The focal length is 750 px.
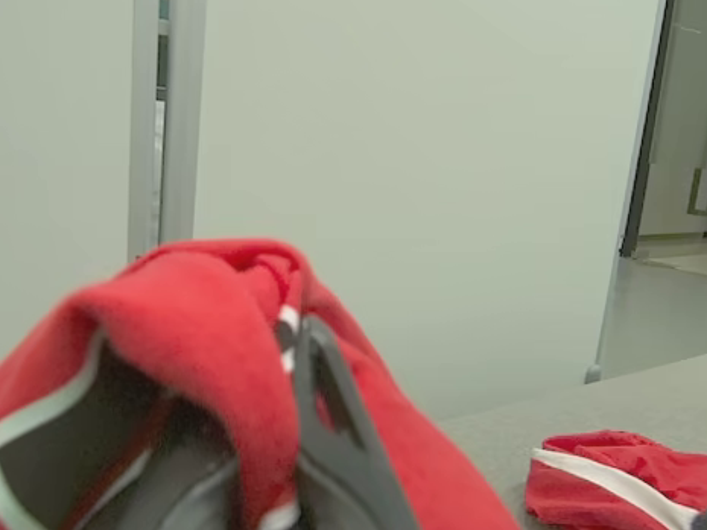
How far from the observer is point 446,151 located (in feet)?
3.705

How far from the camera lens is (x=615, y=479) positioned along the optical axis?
21.92 inches

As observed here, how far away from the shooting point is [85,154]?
0.742 meters

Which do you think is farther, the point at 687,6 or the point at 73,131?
the point at 687,6

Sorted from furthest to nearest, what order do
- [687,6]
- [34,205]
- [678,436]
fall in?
[687,6]
[678,436]
[34,205]

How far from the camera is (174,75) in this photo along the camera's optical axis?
2.625ft

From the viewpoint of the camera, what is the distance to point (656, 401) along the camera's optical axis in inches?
35.96

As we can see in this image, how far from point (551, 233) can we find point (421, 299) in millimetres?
338

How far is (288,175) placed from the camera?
3.062 ft

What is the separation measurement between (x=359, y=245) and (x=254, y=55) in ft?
0.997

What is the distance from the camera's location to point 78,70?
2.364 ft

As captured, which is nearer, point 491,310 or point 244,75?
point 244,75

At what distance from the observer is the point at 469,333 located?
49.50 inches

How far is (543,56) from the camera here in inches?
49.45

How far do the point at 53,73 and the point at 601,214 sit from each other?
1.079 meters

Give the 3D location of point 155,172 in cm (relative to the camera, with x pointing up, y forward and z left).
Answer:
(10.3, 80.4, 21.7)

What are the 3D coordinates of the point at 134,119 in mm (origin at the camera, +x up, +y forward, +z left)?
(156, 774, 231)

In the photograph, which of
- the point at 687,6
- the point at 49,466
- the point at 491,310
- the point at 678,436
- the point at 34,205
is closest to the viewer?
the point at 49,466

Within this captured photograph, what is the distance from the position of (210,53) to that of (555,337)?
89.8 centimetres

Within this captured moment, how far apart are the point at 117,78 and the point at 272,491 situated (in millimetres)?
751

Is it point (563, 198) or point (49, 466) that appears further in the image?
point (563, 198)

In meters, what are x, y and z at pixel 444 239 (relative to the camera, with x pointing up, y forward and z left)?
(0.039, 1.168, -0.136)

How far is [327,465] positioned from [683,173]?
18.417 ft
